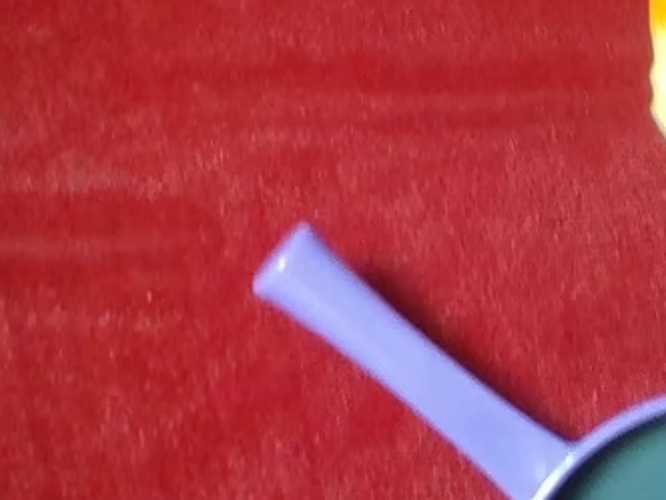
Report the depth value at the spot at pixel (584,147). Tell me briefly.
Estimated at 38.4 cm.

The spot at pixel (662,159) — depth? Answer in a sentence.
I'd say 38.1 cm.

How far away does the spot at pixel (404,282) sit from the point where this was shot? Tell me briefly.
Roughly 38.4 cm.

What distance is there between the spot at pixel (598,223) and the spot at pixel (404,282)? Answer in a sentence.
It's about 6.4 cm.

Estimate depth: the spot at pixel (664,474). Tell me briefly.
Roughly 36.7 cm.

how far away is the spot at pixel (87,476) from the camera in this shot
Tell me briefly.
About 38.8 cm.

